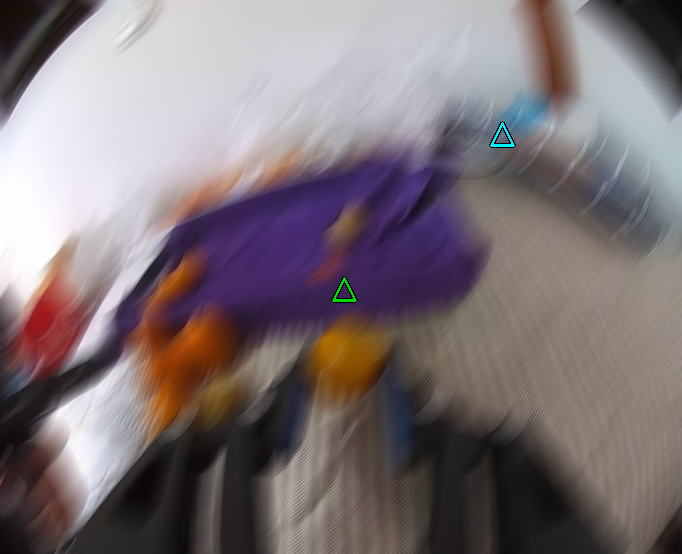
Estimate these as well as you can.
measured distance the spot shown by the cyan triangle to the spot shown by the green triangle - 0.27 m
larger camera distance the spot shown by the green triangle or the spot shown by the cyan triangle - the spot shown by the cyan triangle
